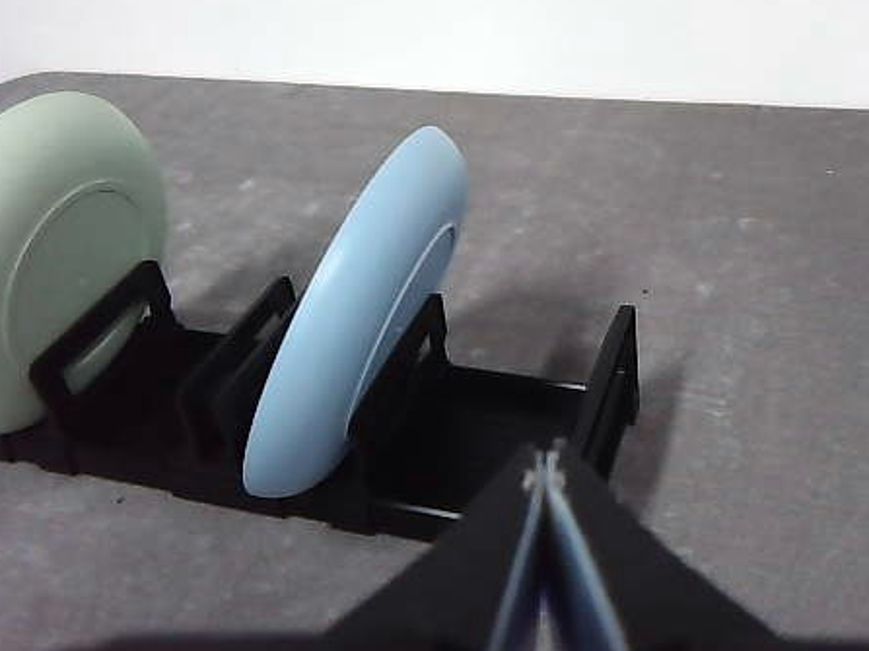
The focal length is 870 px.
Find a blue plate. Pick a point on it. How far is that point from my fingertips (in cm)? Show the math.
Where the fingertips would meet: at (545, 467), depth ≈ 13.4 cm
Blue plate: at (385, 261), depth ≈ 35.4 cm
Forward = object depth - fingertip depth = 35.4 - 13.4 = 22.0 cm
Right of the fingertips ≈ -6.5 cm
Down from the fingertips ≈ -4.1 cm
Total distance = √(forward² + right² + down²) = √(22.0² + (-6.5)² + (-4.1)²) = 23.3 cm
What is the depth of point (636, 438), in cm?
48.8
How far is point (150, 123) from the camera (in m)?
0.867
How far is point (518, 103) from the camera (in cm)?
83.5
